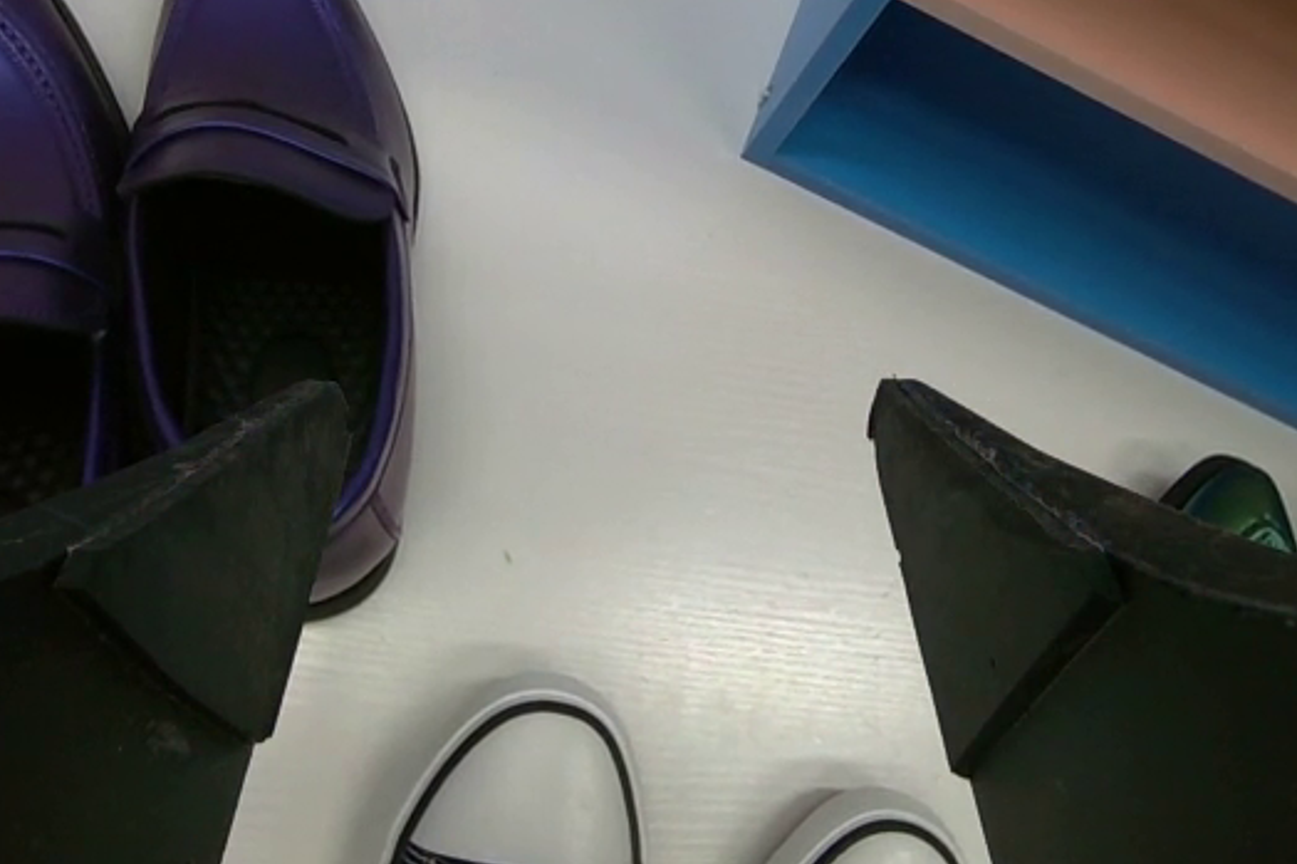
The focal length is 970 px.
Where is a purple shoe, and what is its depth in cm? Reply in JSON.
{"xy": [273, 169], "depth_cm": 30.7}
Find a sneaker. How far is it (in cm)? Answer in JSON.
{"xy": [530, 788], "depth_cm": 30.3}
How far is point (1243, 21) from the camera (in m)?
0.383
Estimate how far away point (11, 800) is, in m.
0.074
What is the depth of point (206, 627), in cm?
10.4
